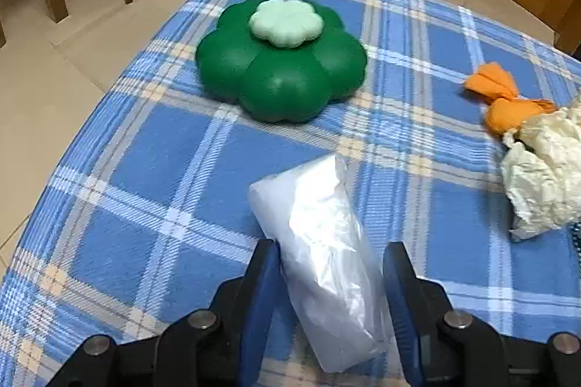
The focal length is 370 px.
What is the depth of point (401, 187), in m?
0.180
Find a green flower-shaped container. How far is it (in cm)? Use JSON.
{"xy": [278, 85], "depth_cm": 17.2}
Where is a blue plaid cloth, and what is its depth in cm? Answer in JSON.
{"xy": [140, 221], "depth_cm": 14.2}
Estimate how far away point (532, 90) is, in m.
0.257
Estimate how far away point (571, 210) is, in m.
0.152
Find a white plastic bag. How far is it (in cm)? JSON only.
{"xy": [302, 208], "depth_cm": 12.0}
